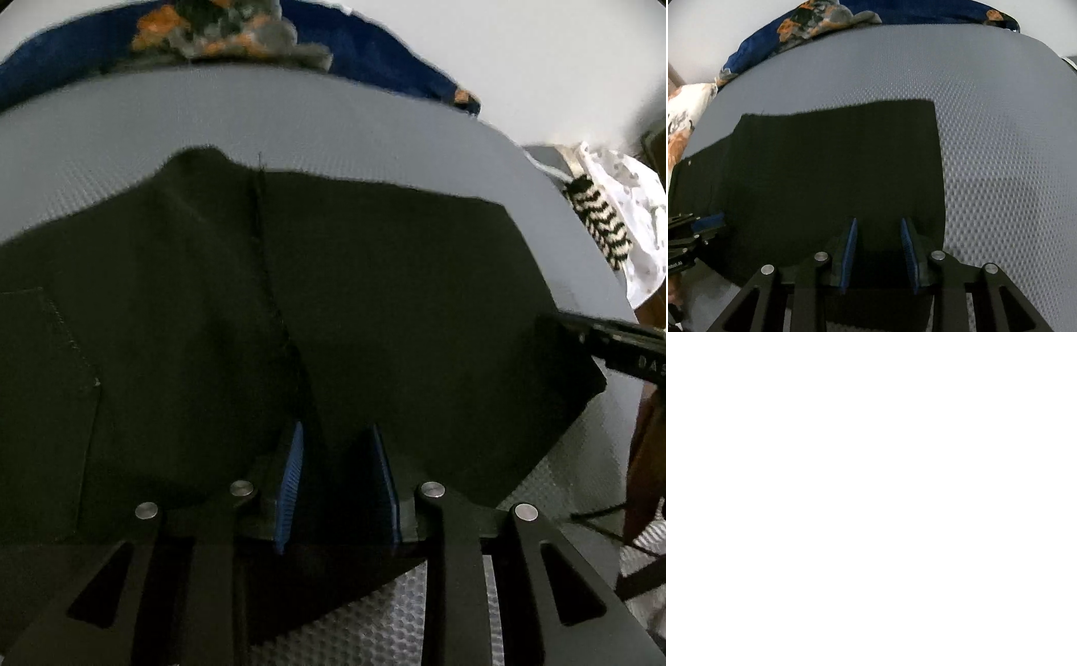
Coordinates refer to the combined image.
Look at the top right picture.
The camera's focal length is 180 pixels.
Q: Q: distance between the black pants near (835,167) and pixel (899,296)? Round it. Don't use digits.
A: four inches
Q: distance from camera to pixel (993,237)? Round it. Don't use digits.
A: four inches
Q: So how far is pixel (948,38) from pixel (978,231)? Round it. Don't use digits.
A: thirteen inches
Q: What's the 3D distance pixel (993,237) to pixel (874,301)? Round it. Don't use digits.
A: four inches
Q: I'm checking: the black pants near (835,167) further than 3.1 inches from the camera?
A: yep
Q: From the camera, how far is pixel (827,183)? Round it. Don't use digits.
A: six inches
Q: Give the 3D distance separating pixel (827,183) and pixel (897,224). Round it. Don't use digits.
A: three inches
Q: Figure out whether pixel (948,38) or pixel (899,296) is nearer the camera.
A: pixel (899,296)
